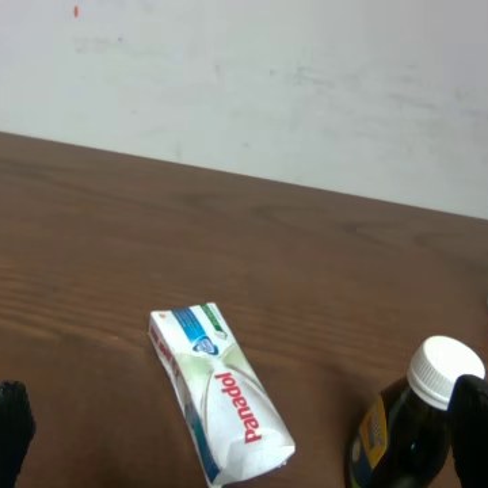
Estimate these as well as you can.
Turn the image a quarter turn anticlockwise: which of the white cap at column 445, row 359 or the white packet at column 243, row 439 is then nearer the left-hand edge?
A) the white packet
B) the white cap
B) the white cap
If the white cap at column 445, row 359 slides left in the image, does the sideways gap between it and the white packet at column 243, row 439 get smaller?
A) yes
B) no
A) yes
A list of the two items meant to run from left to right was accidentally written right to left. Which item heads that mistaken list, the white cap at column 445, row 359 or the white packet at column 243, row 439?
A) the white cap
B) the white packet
A) the white cap
